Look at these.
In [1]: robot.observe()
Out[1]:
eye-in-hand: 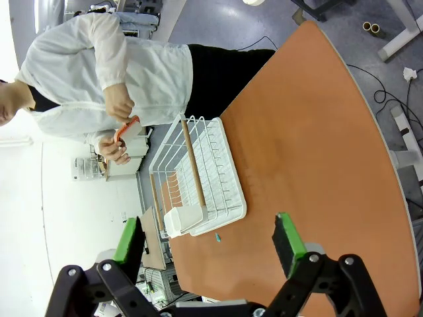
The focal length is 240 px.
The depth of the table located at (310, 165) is 45.6 cm.
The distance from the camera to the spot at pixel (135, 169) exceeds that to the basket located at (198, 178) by 479.8 cm.
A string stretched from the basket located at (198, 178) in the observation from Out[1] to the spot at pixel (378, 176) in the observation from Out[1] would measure 41.4 cm.
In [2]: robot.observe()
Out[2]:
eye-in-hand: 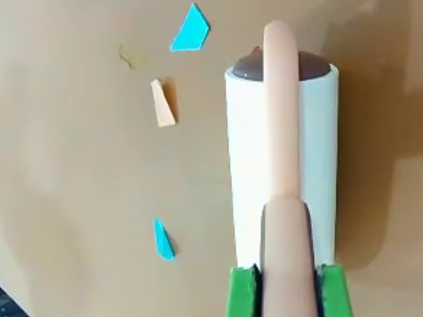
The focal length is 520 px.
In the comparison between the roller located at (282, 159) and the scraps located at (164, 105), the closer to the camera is the roller.
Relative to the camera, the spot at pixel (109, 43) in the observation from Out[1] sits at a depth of 57.1 cm.
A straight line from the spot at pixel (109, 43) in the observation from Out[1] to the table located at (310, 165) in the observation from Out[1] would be 60.7 cm long.
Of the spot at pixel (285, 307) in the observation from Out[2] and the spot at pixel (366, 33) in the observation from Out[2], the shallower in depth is the spot at pixel (285, 307) in the observation from Out[2].
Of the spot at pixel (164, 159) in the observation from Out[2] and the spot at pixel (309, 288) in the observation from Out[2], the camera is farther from the spot at pixel (164, 159) in the observation from Out[2].
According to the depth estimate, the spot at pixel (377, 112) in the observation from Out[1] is 95.4 cm from the camera.
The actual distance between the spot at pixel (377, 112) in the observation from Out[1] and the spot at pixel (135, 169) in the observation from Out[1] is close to 516.9 cm.
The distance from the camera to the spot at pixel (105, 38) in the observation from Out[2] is 39.0 cm.
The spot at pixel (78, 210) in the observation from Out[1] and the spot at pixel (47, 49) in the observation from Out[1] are 466.4 cm apart.
